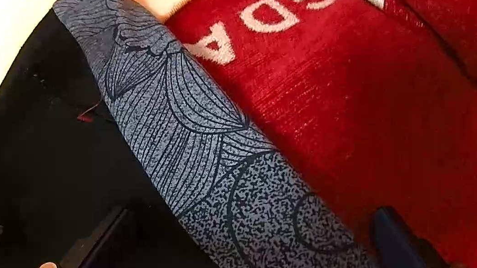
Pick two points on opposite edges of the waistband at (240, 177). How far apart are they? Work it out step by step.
Physical size ≈ 4.8 cm
Edges: (184, 228), (275, 147)
Size in the image = √((275 − 184)² + (228 − 147)²) = 122 px
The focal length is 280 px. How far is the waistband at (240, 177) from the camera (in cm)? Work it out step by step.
Depth = focal length × physical size ÷ size in the image = 280 × 4.8 ÷ 122 = 11.0 cm
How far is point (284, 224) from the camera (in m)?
0.10
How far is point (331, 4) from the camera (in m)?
0.15
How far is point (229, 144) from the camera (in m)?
0.11
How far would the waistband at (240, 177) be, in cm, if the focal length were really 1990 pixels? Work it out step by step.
Depth = focal length × physical size ÷ size in the image = 1990 × 4.8 ÷ 122 = 78.3 cm
